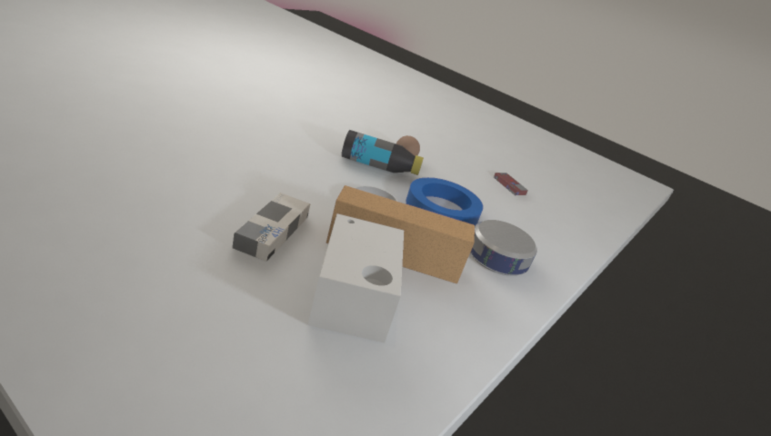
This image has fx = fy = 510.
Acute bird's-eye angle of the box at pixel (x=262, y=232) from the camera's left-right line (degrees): 74°
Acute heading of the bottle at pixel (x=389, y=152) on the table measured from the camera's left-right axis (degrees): 10°
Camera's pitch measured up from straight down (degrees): 61°
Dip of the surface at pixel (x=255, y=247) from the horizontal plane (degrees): 89°
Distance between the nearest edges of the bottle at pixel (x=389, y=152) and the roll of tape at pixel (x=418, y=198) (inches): 1.0 inches
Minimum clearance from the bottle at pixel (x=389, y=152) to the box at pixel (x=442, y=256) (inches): 7.5 inches
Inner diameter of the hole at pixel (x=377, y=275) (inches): 1.2 inches
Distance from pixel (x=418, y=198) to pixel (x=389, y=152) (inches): 4.6 inches
